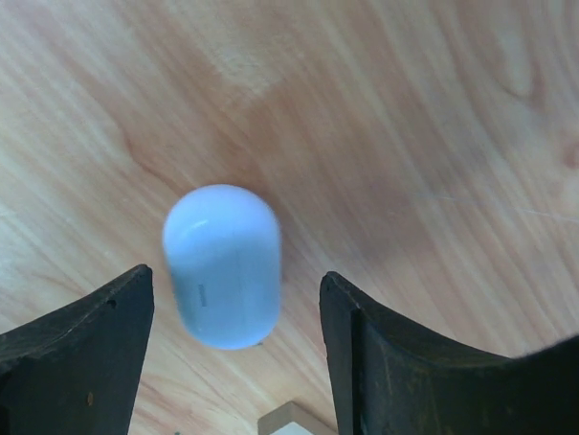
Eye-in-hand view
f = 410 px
Q: Identify whether the small wooden block at [293, 433] is left or right of the gripper in the image.
A: right
